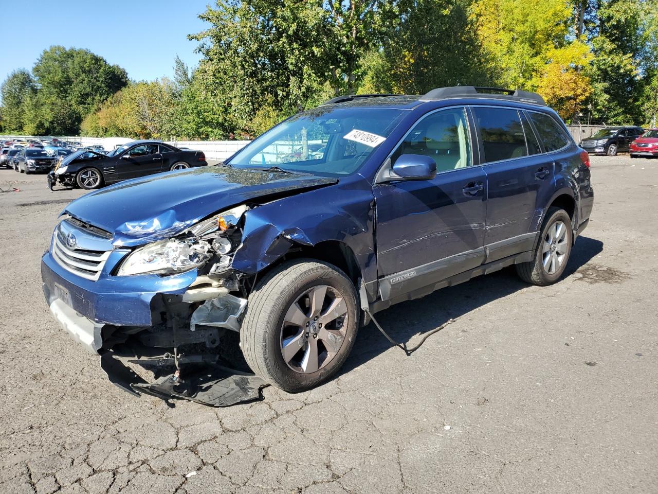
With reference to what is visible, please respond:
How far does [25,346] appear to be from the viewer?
3.96 metres

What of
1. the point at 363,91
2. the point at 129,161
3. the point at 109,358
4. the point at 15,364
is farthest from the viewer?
the point at 363,91

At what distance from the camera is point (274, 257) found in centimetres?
298

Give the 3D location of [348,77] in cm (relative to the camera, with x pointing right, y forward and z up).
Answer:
(79, 2088, 698)

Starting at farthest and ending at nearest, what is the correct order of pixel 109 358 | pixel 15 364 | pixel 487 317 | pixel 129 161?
1. pixel 129 161
2. pixel 487 317
3. pixel 15 364
4. pixel 109 358

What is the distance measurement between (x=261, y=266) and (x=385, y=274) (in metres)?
1.02

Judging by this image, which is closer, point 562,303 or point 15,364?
point 15,364

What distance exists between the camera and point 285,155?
4223mm

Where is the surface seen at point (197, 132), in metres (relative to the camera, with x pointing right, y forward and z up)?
(-11.72, 45.03, 10.17)

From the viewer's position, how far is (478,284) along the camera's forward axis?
5484mm

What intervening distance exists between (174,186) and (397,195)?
1543 millimetres

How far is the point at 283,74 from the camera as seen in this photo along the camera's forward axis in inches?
783

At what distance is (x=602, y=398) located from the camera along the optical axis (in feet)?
10.4

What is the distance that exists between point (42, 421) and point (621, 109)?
50.8 metres

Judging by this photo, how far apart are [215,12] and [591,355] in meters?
20.3

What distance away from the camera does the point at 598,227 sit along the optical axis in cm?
851

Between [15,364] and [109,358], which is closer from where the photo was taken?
[109,358]

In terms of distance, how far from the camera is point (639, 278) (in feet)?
18.4

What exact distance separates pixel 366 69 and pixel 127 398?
70.6 feet

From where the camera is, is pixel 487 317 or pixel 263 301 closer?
pixel 263 301

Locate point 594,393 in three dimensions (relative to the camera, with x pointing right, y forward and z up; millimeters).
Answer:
(1692, 3229, -932)

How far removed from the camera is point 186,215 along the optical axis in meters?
2.88

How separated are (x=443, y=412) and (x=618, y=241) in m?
5.81
